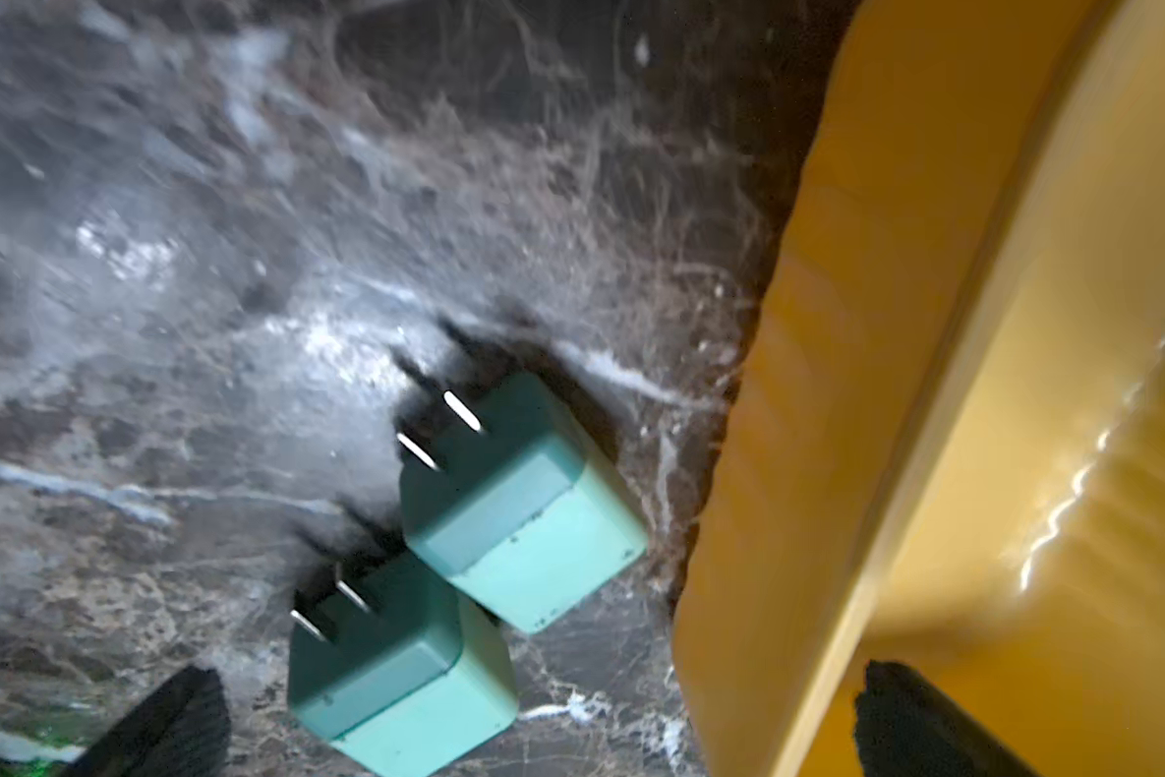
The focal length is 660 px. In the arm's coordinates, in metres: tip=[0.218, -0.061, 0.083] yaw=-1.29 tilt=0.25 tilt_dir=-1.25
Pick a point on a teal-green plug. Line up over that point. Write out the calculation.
Teal-green plug: pixel (524, 521)
Going straight down, the gripper lands at: (474, 473)
Gap right in the picture ≈ 0.010 m
Gap up in the picture ≈ -0.010 m
Picture right, in the arm's axes = (cos(yaw), sin(yaw)) = (cos(-1.29), sin(-1.29)) = (0.277, -0.961)
Picture up, in the arm's axes = (-sin(yaw), cos(yaw)) = (0.961, 0.277)
Move = gap right × picture right + gap up × picture up = 0.010 × (0.277, -0.961) + (-0.010) × (0.961, 0.277) = (-0.007, -0.012) m
Target = tip + move = (0.218, -0.061) + (-0.007, -0.012) = (0.211, -0.073) m
Distance to move = √((-0.007)² + (-0.012)²) = 0.014 m
Lined up before the move (within 0.02 m)? 0.014 < 0.02, so yes
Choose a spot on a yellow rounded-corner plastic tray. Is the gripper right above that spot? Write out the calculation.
Yellow rounded-corner plastic tray: pixel (1108, 440)
Going straight down, the gripper lands at: (474, 473)
Gap right in the picture ≈ 0.205 m
Gap up in the picture ≈ -0.037 m, ignoring height (the point only appears above the landing spot because of the viewpoint)
Picture right, in the arm's axes = (cos(yaw), sin(yaw)) = (cos(-1.29), sin(-1.29)) = (0.277, -0.961)
Picture up, in the arm's axes = (-sin(yaw), cos(yaw)) = (0.961, 0.277)
Move = gap right × picture right + gap up × picture up = 0.205 × (0.277, -0.961) + (-0.037) × (0.961, 0.277) = (0.021, -0.207) m
Target = tip + move = (0.218, -0.061) + (0.021, -0.207) = (0.239, -0.268) m
Distance to move = √(0.021² + (-0.207)²) = 0.208 m
Lined up (within 0.02 m)? 0.208 ≥ 0.02, so no
